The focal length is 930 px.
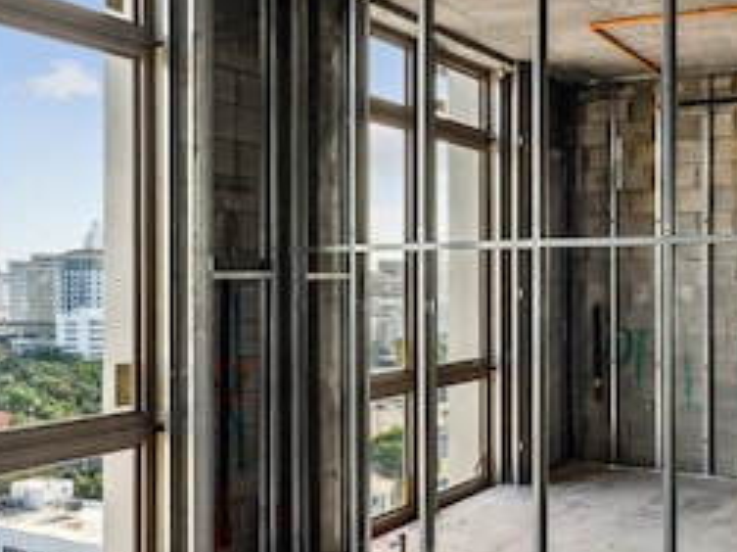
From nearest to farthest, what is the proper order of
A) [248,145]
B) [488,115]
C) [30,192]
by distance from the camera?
1. [30,192]
2. [248,145]
3. [488,115]

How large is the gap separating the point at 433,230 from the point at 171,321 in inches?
56.3

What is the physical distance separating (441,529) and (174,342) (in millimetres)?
2632

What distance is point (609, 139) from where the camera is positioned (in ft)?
27.2

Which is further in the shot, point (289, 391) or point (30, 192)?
point (289, 391)

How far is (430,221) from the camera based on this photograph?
497cm

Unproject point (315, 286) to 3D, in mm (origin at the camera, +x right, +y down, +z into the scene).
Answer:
(-285, 58, 5550)

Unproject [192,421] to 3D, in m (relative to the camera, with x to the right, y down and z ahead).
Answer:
(-0.85, 0.72, 4.80)

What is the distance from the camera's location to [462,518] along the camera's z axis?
267 inches

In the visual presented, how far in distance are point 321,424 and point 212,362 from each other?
3.11 ft

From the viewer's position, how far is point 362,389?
5.11m

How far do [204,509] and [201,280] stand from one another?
1.14m

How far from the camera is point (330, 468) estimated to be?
563cm

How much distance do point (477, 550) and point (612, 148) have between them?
4.07m

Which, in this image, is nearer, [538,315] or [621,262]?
[538,315]

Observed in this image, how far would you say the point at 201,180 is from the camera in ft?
15.7

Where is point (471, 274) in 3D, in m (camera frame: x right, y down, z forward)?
(0.89, -0.01, 7.74)

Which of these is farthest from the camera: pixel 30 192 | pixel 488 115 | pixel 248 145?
pixel 488 115

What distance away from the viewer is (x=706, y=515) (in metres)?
6.47

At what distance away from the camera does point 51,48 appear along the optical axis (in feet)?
14.4

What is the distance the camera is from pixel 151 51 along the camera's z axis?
15.8ft

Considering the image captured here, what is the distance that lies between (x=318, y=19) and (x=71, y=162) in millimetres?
1786

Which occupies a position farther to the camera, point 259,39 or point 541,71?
point 259,39
